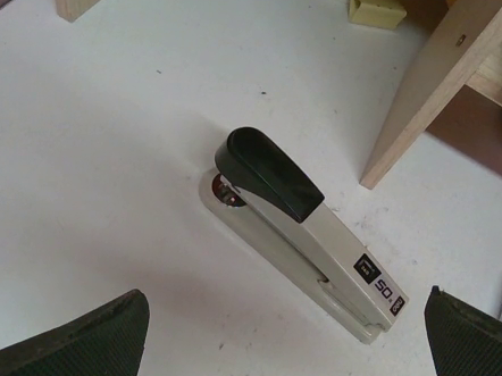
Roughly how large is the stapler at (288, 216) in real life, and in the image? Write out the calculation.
Physical span ≈ 14.1 cm
Edges: (216, 153), (398, 314)
Span in the image = √((398 − 216)² + (314 − 153)²) = 243 px
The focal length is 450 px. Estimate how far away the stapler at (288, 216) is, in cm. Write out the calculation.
Distance from the camera = focal length × physical span / span in the image = 450 × 14.1 / 243 = 26.1 cm
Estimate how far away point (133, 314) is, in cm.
13.6
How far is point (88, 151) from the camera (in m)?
0.280
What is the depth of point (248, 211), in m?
0.283
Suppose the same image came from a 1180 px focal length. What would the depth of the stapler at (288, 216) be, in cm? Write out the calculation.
Distance from the camera = focal length × physical span / span in the image = 1180 × 14.1 / 243 = 68.5 cm
